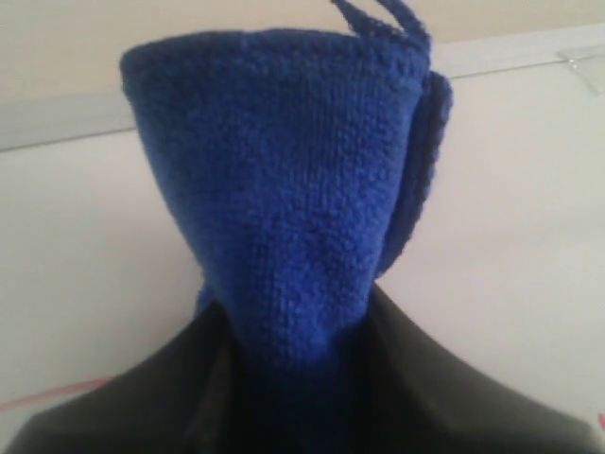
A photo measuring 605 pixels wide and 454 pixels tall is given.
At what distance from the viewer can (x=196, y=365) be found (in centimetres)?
7.8

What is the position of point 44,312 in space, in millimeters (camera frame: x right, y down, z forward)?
(-77, 32, 142)

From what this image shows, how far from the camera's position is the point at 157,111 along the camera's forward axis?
0.079 m

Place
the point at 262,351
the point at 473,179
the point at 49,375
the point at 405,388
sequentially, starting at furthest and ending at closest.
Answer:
the point at 473,179 > the point at 49,375 > the point at 262,351 > the point at 405,388

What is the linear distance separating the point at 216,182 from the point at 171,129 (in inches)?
0.46

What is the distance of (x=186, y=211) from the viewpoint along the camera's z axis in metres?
0.086

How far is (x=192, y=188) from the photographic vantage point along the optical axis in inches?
3.28

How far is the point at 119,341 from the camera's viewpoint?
0.468 feet

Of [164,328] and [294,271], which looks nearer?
[294,271]

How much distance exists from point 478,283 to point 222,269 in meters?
0.108

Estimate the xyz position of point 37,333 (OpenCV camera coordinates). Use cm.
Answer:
(-7.9, 3.8, 14.0)

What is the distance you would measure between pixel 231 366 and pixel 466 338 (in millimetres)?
95

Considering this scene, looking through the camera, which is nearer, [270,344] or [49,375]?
[270,344]

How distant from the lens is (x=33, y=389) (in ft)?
0.443

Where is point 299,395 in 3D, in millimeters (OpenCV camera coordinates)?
(0, 39, 95)

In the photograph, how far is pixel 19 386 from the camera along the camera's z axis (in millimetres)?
135

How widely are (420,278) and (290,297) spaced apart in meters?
0.085

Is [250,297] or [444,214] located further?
[444,214]

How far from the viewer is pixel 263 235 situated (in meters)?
0.084

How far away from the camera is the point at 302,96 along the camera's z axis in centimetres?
7.8

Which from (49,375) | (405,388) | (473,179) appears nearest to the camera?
(405,388)

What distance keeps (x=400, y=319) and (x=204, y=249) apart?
4.4 centimetres
